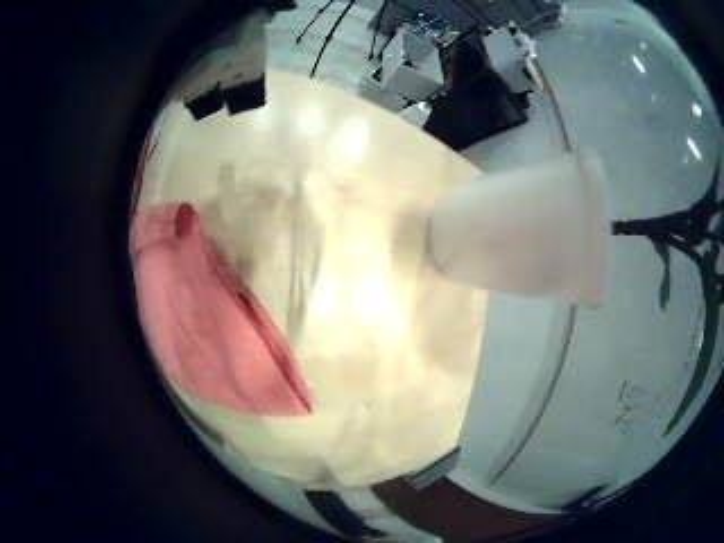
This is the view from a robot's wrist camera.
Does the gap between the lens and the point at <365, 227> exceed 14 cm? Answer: Yes
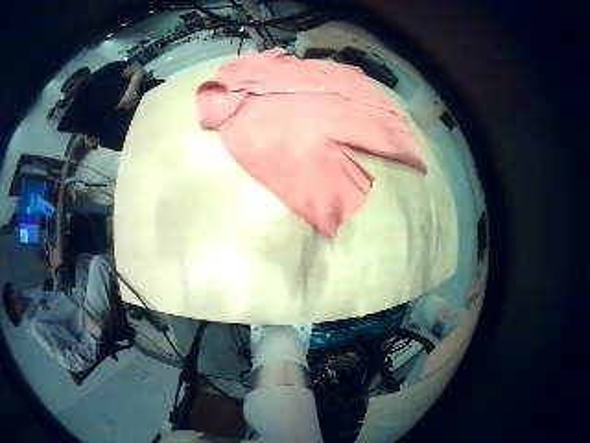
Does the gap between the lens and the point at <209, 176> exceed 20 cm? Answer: Yes
